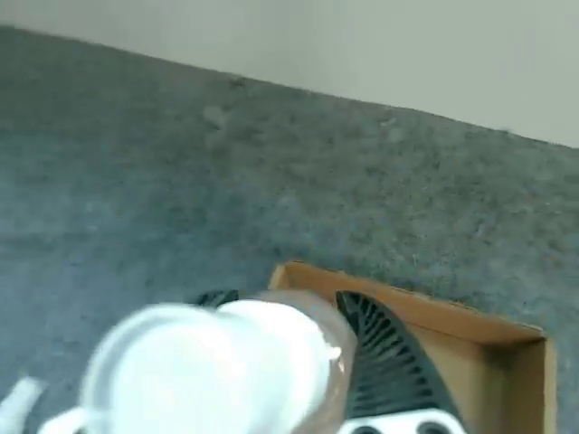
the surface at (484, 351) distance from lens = 245 mm
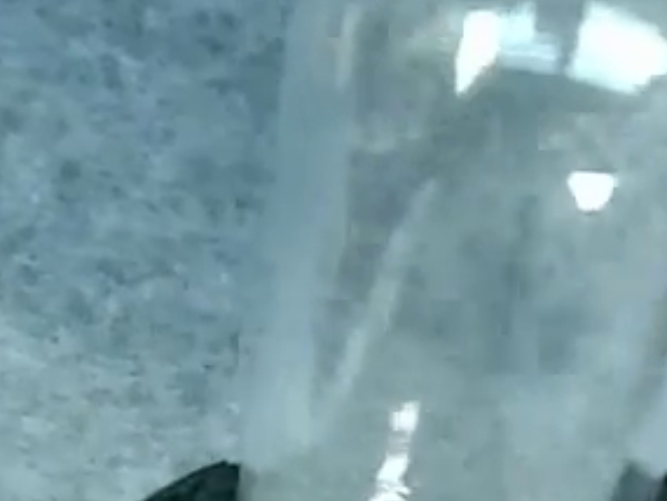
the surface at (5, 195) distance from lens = 126 mm
